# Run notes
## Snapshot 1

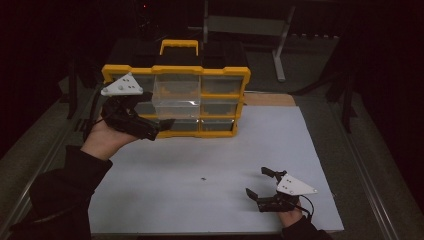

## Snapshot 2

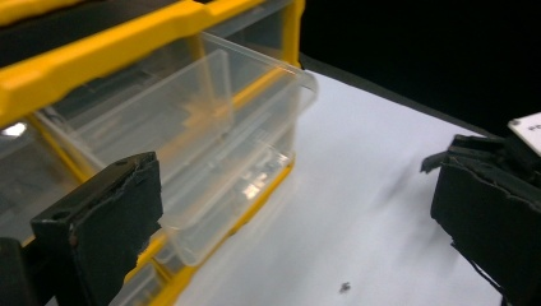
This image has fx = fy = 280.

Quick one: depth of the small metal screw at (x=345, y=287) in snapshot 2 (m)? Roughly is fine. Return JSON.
{"estimate_m": 0.36}
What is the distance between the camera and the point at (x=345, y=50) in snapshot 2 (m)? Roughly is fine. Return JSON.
{"estimate_m": 1.53}
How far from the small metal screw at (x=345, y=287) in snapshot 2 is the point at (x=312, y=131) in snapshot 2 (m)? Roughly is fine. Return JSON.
{"estimate_m": 0.30}
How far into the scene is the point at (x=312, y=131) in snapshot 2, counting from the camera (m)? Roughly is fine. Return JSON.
{"estimate_m": 0.56}
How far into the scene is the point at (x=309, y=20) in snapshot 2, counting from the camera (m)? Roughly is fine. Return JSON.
{"estimate_m": 1.56}
